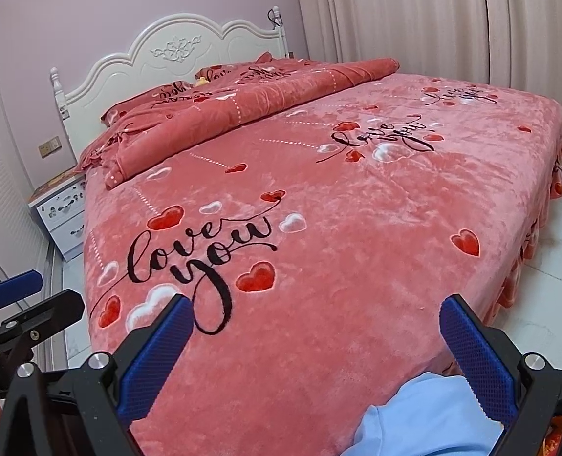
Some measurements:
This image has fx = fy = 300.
Input: How far is the spot at pixel 261,23 from me, looking through this camera?
Output: 2098mm from the camera.
Input: In this picture, how far from the camera is the spot at pixel 125,313?
Output: Approximately 387mm.
Input: Assess if the spot at pixel 233,448 is at a larger distance from the camera than the spot at pixel 431,348.
Output: no
Input: Along the viewing direction, how far away is the spot at pixel 313,84?
Output: Close to 1247mm.
Input: Of the spot at pixel 518,220 and the spot at pixel 496,414, which lies nearer to the camera?
Output: The nearer one is the spot at pixel 496,414.
Input: Give an estimate of the distance between the spot at pixel 261,23 and the spot at pixel 518,220.
Output: It's about 2463mm.
